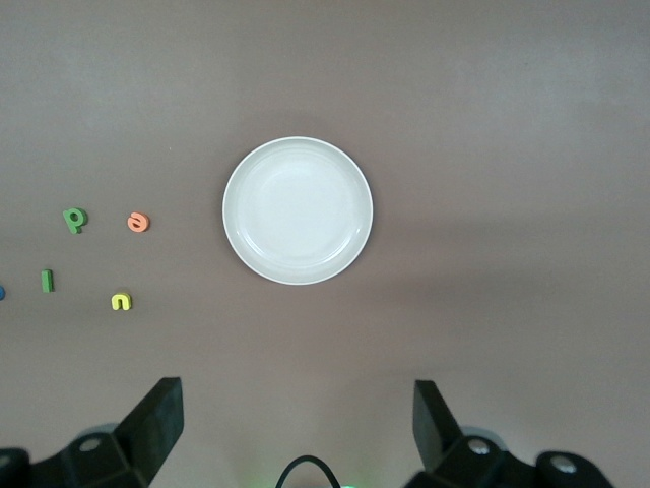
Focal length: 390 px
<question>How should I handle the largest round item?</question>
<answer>Grip the white plate gently by its rim and keep it level, as it may be breakable.</answer>
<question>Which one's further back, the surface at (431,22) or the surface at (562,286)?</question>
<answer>the surface at (562,286)</answer>
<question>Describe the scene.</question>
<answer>A white round plate sits on a plain grey-brown surface, with a few small colourful letter-shaped pieces to its left. Black gripper parts and a curved black piece show along the bottom edge.</answer>
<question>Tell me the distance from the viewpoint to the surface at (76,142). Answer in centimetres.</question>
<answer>50.5 cm</answer>
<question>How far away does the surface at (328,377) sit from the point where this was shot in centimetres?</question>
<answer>61.1 cm</answer>
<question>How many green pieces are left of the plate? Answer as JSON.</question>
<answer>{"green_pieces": 2}</answer>
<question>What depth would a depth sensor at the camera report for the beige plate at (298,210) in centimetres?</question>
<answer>54.1 cm</answer>
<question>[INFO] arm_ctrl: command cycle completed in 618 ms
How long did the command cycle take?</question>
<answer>The command cycle took 618 ms.</answer>
